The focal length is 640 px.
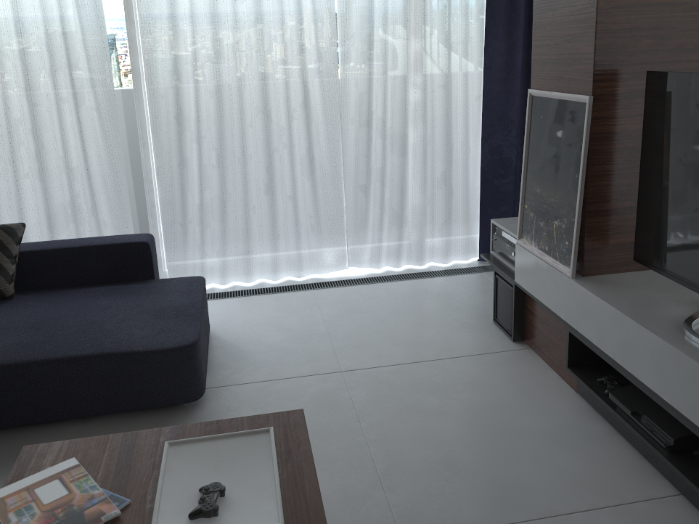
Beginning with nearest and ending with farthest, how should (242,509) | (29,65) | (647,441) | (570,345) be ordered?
1. (242,509)
2. (647,441)
3. (570,345)
4. (29,65)

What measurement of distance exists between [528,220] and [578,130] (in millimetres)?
567

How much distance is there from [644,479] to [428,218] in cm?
226

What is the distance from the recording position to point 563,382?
276 cm

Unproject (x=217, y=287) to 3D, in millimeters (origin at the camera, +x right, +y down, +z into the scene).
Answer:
(-819, 157, 4008)

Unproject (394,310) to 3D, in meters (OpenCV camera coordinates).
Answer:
(0.25, 0.27, 3.56)

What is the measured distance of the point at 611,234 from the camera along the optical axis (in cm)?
249

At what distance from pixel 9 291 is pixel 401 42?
8.18ft

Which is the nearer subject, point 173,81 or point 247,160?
point 173,81

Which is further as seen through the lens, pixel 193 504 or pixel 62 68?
pixel 62 68

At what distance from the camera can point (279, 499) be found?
160 cm

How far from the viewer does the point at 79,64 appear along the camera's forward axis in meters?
3.54

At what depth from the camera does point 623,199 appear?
8.03 feet

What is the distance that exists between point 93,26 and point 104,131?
582 mm

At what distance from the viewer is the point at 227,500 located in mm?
1619

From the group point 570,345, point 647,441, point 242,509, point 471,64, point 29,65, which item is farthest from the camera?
point 471,64

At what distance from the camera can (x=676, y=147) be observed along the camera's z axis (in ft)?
6.91

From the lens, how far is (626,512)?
79.6 inches

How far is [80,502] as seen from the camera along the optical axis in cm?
162

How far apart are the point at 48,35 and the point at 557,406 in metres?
3.18

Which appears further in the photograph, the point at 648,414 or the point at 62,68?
the point at 62,68

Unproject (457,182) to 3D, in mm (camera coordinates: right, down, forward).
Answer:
(701, -515, 4124)

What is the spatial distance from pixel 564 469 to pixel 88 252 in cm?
238
